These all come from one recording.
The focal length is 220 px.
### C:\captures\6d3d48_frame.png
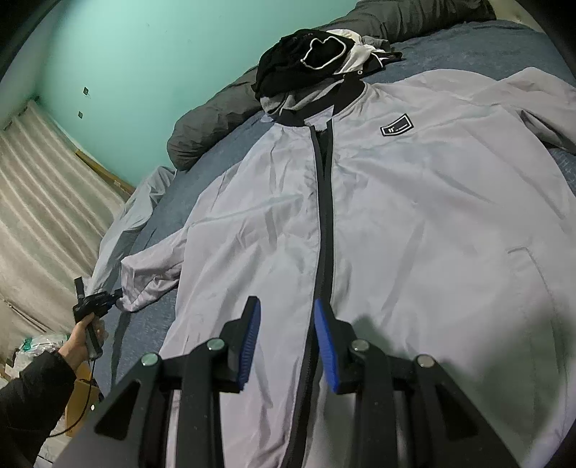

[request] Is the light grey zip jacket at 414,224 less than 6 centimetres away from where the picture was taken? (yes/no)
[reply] No.
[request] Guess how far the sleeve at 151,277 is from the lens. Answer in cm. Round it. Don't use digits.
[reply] Thirty-nine centimetres.
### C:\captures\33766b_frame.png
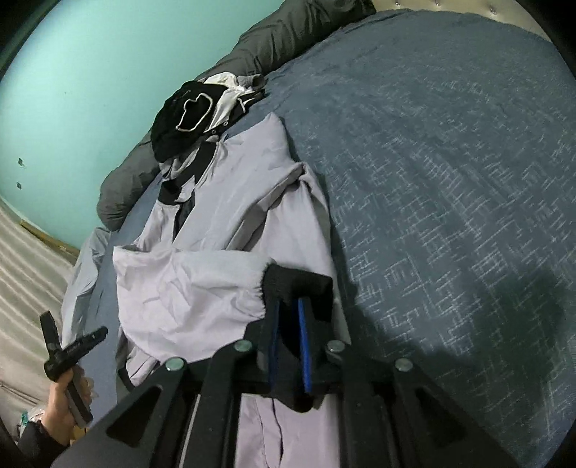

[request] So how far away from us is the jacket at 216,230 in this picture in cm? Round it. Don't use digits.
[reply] Twenty-six centimetres.
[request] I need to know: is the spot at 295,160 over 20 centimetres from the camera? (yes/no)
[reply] Yes.
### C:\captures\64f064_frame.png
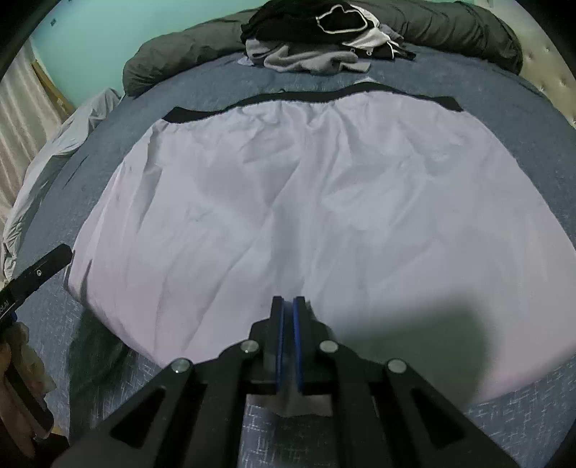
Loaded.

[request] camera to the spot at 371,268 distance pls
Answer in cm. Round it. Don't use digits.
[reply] Twelve centimetres.
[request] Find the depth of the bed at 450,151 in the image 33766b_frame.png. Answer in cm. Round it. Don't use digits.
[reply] Thirteen centimetres.
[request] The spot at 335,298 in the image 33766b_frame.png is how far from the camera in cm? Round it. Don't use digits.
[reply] Fourteen centimetres.
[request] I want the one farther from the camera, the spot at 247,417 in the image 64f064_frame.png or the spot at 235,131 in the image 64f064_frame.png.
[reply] The spot at 235,131 in the image 64f064_frame.png.
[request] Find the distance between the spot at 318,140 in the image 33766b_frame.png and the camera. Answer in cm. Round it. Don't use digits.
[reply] Twenty-six centimetres.
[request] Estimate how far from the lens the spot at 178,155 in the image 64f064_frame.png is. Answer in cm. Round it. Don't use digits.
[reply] Twenty-two centimetres.
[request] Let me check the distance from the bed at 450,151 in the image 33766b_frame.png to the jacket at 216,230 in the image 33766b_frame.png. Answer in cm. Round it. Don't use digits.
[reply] Twenty-six centimetres.
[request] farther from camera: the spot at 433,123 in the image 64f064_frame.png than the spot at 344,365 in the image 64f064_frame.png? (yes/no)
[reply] Yes.
